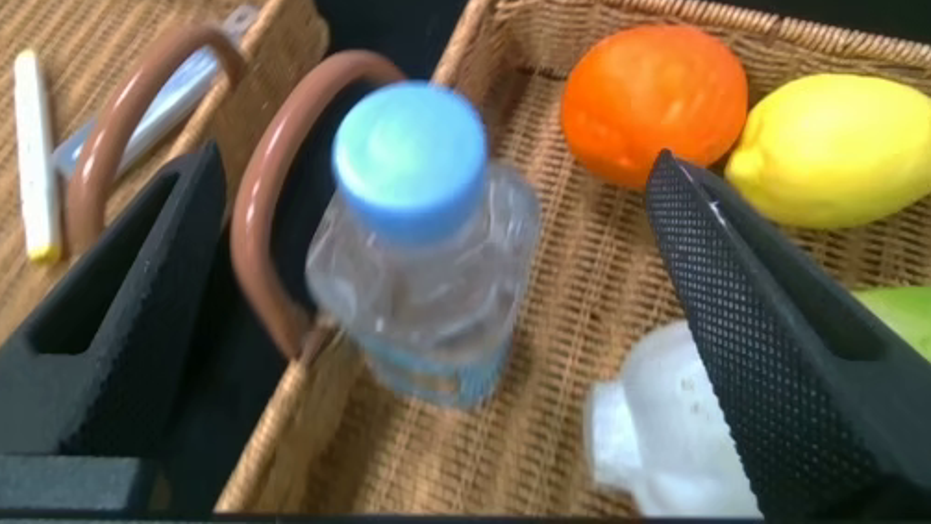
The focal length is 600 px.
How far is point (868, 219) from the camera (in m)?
0.248
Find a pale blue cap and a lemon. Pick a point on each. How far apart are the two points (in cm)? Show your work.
Pale blue cap: at (408, 145), depth ~ 13.8 cm
Lemon: at (844, 152), depth ~ 23.4 cm
Gap across the image ~ 17.5 cm
Depth gap = 23.4 - 13.8 = 9.6 cm
Total distance = sqrt(gap across the image**2 + depth gap**2) = sqrt(17.5**2 + 9.6**2) = 20.0 cm
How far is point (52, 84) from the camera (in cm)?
39.1
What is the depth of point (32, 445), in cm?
6.8
